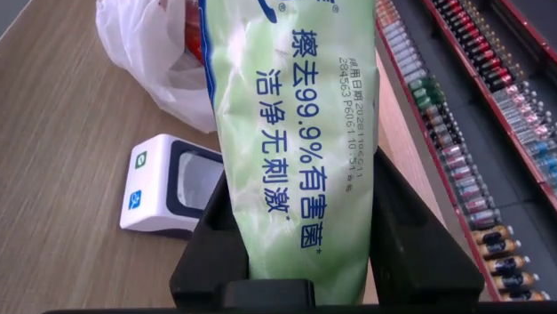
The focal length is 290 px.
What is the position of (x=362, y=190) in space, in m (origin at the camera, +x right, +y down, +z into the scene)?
(0.022, 0.009, 0.077)

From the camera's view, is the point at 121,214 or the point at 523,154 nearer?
the point at 121,214

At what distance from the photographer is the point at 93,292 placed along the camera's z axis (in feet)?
0.818

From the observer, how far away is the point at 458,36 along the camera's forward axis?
5.594ft

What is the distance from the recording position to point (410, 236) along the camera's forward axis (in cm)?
7.5

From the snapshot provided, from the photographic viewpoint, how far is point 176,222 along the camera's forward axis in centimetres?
28.2

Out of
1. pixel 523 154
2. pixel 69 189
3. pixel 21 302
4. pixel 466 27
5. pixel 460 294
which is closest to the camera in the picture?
pixel 460 294

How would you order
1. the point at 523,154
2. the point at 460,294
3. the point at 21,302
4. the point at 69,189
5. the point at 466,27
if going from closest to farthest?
the point at 460,294, the point at 21,302, the point at 69,189, the point at 523,154, the point at 466,27

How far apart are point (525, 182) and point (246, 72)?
5.693 feet

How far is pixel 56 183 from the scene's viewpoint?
257 mm

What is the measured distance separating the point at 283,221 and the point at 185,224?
24.1 centimetres

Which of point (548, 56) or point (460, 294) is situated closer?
point (460, 294)

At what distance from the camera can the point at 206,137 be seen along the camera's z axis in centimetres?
43.8

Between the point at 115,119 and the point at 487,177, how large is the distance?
167.3 cm

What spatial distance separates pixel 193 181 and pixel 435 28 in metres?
2.108

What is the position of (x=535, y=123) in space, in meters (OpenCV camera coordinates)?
(1.199, -0.158, 1.346)

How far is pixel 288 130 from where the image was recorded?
7.0cm

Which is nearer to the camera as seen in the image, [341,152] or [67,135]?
[341,152]

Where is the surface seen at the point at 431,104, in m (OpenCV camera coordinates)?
(0.907, -0.312, 1.716)

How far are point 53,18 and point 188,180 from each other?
23.1 centimetres

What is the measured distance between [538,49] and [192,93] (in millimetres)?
1787

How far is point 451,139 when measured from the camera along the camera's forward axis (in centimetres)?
159.9

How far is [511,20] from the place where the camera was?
1.541 meters
